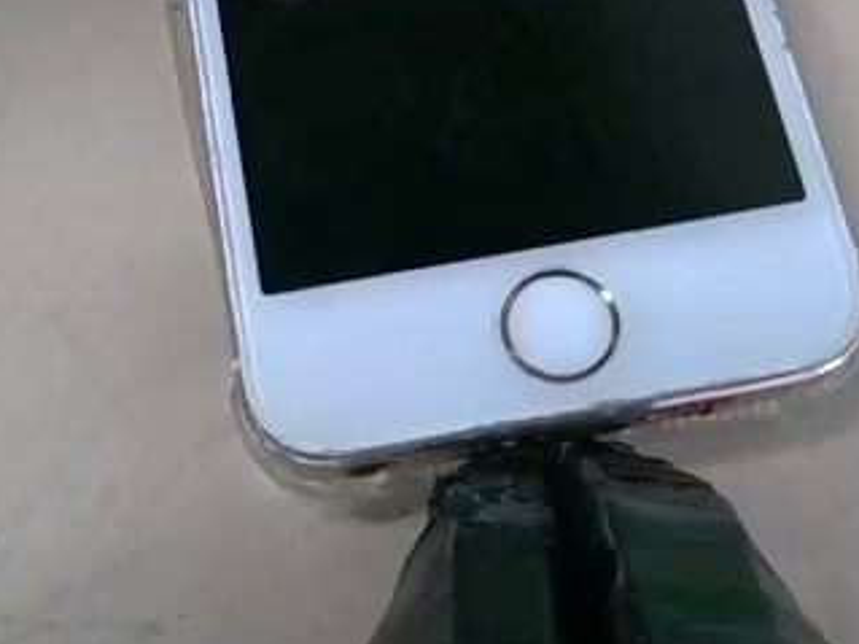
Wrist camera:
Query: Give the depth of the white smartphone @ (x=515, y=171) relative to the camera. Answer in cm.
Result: 10.1 centimeters
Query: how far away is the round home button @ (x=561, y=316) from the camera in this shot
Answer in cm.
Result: 9.8 centimeters
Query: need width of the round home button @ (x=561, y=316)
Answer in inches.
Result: 0.4 inches
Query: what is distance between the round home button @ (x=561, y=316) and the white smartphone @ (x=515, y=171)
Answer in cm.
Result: 1.5 centimeters
